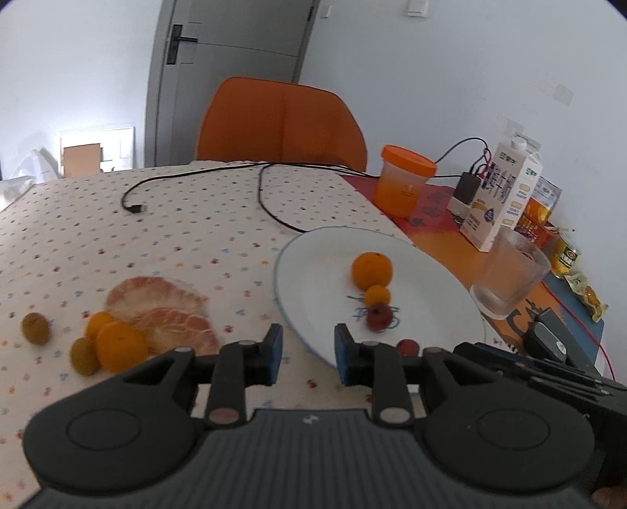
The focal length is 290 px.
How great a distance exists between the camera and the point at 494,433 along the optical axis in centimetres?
4.6

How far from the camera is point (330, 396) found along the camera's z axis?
7.74 inches

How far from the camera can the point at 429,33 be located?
0.74 meters

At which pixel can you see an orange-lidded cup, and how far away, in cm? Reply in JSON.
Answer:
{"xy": [404, 184], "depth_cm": 45.5}

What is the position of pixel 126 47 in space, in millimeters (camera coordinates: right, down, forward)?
(-942, -1095, 957)

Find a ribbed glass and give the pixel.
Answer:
(510, 274)

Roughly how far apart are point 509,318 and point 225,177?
0.48 meters

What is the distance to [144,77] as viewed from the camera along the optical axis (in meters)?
1.12

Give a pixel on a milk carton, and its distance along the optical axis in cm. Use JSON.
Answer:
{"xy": [502, 196], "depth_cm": 41.4}

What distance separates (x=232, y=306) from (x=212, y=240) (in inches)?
3.89

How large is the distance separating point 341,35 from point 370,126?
58.4 centimetres

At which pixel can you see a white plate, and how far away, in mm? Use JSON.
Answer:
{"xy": [431, 274], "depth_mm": 308}

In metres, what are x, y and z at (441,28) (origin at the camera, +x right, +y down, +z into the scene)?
(0.459, -0.817, 0.699)

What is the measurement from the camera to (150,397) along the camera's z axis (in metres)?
0.06

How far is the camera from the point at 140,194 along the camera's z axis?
1.173 ft

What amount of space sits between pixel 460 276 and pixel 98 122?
173.9 cm

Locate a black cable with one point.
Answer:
[192,173]

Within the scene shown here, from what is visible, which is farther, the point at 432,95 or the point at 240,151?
the point at 432,95

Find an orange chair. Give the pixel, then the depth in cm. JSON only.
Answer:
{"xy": [280, 121], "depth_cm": 71.9}

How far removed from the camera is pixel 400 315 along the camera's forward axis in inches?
10.90

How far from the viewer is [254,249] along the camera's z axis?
1.038ft

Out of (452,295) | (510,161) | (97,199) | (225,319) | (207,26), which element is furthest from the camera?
(207,26)

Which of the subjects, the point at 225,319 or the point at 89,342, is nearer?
the point at 89,342
